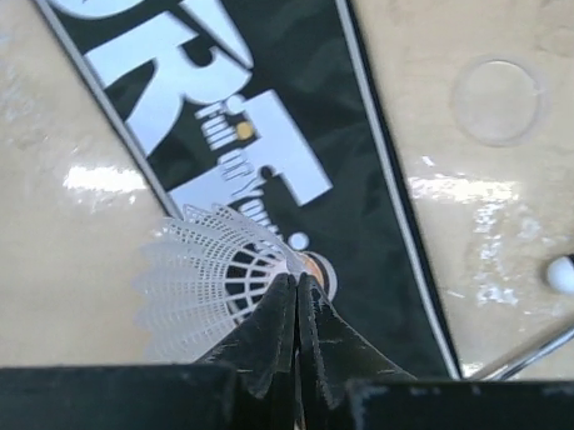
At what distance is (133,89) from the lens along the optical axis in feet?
1.145

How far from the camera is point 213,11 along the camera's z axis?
1.159 feet

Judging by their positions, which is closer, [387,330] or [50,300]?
[387,330]

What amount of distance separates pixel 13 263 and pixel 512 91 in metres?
0.392

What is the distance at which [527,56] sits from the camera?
35.7 centimetres

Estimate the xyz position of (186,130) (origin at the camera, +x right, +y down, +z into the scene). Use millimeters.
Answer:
(-70, -59, 348)

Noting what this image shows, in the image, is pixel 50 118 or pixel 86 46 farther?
pixel 50 118

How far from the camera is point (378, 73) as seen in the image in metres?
0.362

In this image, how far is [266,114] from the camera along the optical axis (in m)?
0.347

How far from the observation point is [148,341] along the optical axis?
36.3 centimetres

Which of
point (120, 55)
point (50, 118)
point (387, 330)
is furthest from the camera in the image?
point (50, 118)

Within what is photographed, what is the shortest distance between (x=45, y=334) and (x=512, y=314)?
0.344 meters

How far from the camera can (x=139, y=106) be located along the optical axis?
13.72 inches

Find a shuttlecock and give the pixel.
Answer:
(205, 288)

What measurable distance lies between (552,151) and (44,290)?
389mm

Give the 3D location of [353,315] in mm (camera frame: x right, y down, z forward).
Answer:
(45, 69, 333)

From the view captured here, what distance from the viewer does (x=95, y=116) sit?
0.373 m

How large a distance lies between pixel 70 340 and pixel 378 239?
23.8 cm
